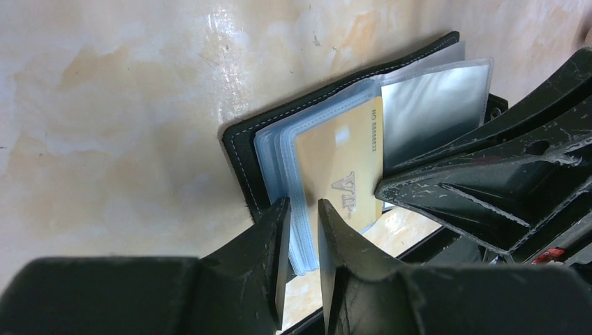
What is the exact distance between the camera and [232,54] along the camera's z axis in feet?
0.381

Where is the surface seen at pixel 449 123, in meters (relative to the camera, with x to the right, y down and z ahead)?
(0.092, -0.027, 0.185)

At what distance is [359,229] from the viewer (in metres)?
0.187

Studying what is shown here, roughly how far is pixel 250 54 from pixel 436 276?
0.110m

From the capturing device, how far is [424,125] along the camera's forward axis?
17.9 cm

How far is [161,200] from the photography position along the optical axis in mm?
121

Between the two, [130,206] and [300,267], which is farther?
[300,267]

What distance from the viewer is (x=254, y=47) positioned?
0.394 ft

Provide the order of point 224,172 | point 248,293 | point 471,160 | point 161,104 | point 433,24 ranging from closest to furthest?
1. point 248,293
2. point 161,104
3. point 224,172
4. point 471,160
5. point 433,24

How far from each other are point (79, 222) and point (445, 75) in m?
0.184

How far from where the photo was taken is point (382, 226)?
0.741 feet

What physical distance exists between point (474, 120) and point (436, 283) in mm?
190

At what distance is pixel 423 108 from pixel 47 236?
18.2cm

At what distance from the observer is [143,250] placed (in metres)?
0.124

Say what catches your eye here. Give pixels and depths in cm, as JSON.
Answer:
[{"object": "black stitched cover", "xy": [241, 157], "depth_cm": 13.0}, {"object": "gold credit card", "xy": [335, 157], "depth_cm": 15.0}]

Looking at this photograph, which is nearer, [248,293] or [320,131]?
[248,293]

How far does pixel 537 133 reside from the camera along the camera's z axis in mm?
140

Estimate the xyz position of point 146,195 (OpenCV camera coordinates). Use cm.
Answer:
(-6.0, 1.1, 11.6)
